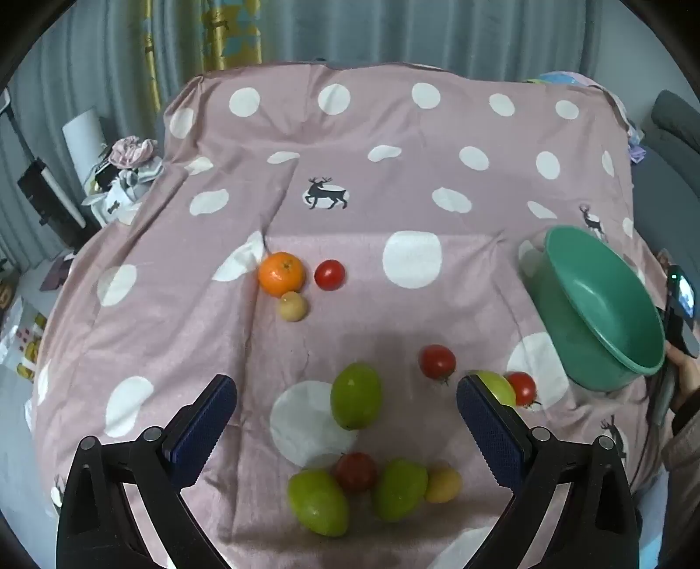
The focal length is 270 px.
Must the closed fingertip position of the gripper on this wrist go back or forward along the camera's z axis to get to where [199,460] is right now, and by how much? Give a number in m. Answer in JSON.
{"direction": "back", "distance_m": 0.064}

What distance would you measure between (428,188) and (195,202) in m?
0.379

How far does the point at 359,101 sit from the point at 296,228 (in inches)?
14.30

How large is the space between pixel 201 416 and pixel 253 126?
1.882 feet

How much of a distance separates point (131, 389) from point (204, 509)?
0.140m

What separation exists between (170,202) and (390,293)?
1.295 ft

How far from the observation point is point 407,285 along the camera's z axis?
0.279 m

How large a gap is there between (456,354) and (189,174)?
1.780ft

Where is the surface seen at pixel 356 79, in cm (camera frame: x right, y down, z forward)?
(1.8, -45.7, 42.6)

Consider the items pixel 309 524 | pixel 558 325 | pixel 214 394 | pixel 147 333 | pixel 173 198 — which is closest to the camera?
pixel 214 394

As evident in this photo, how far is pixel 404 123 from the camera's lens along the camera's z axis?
0.474 meters

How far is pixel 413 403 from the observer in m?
0.199

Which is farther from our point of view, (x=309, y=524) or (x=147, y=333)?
(x=147, y=333)

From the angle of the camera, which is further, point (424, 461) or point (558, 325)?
point (558, 325)

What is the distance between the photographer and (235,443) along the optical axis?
0.157m

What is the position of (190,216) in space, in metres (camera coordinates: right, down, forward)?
(-0.236, -0.123, 0.343)

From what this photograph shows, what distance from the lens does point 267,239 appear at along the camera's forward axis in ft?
0.895

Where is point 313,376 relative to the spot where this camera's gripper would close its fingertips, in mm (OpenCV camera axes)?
(-27, 29, 82)

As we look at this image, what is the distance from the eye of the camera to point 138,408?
160 mm

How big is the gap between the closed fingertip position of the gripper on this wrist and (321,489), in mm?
80

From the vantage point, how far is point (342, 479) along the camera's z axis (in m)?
0.144

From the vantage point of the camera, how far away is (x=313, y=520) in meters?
0.117

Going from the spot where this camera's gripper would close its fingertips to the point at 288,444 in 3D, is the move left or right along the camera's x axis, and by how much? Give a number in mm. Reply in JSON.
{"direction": "left", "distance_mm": 43}

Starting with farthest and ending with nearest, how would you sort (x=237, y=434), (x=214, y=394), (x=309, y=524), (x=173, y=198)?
1. (x=173, y=198)
2. (x=237, y=434)
3. (x=309, y=524)
4. (x=214, y=394)

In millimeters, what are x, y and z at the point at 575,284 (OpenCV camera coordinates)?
(312, -20, 271)

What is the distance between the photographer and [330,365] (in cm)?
22.0

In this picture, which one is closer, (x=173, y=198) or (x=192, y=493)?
(x=192, y=493)
